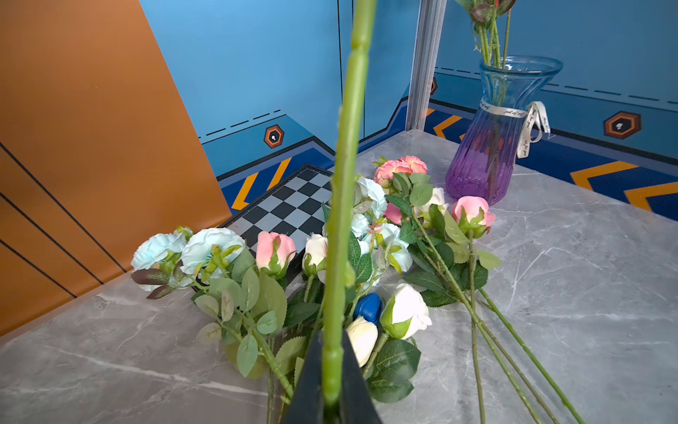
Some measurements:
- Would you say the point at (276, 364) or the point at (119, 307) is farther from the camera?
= point at (119, 307)
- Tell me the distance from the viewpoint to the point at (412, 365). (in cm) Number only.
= 25.1
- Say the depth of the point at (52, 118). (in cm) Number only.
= 29.5
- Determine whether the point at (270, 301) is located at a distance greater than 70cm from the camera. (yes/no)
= no
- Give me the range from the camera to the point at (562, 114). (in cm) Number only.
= 48.1
